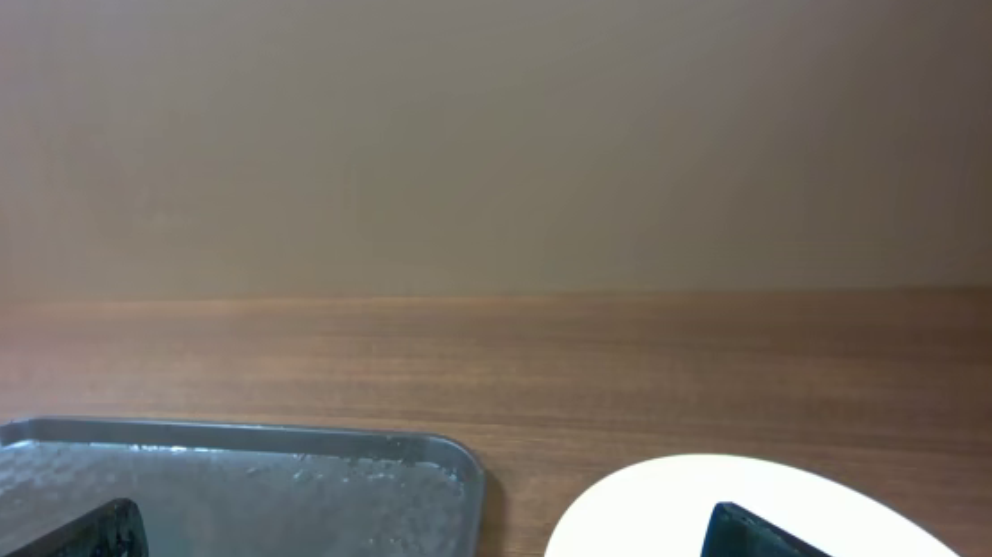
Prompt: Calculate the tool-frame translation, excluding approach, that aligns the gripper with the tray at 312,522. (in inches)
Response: You'd move 3 inches to the left and 7 inches down.

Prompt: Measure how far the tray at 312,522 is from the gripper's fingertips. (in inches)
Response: About 11 inches straight-line.

